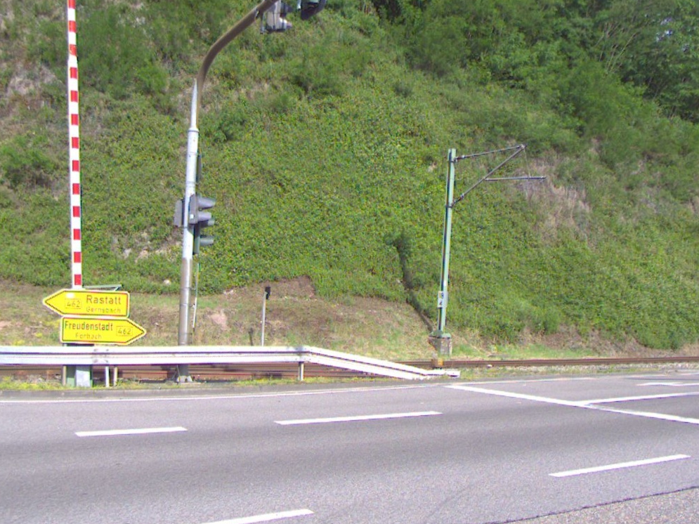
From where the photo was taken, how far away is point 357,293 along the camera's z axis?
96.8ft

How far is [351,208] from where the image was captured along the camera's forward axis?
110 feet

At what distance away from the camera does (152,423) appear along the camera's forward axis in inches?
328

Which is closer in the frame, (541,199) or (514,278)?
(514,278)

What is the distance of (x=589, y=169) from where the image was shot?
45.6m

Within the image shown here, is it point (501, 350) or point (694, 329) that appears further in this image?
point (694, 329)

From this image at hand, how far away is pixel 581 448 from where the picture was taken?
8.30 m

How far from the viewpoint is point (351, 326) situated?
26.5 metres

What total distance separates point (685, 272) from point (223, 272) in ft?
96.4

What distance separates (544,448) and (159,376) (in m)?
7.49

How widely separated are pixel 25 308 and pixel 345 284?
43.2 feet

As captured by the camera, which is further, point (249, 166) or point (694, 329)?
point (694, 329)

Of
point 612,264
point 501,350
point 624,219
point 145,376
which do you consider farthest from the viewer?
point 624,219

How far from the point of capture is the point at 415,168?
37821 millimetres

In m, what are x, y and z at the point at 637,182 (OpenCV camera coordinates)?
(18.42, -4.84, 48.12)

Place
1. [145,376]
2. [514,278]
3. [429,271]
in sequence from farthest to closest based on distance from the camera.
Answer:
[514,278], [429,271], [145,376]

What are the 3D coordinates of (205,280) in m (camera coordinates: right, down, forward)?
(-5.79, 0.70, 27.17)

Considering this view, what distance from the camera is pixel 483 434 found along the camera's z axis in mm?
8881

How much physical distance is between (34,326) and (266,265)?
10.8 metres

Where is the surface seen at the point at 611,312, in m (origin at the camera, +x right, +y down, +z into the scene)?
(12.39, 2.43, 35.00)

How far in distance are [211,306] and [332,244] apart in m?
7.91

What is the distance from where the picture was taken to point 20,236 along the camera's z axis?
25.0 m

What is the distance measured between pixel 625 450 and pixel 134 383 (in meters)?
7.68
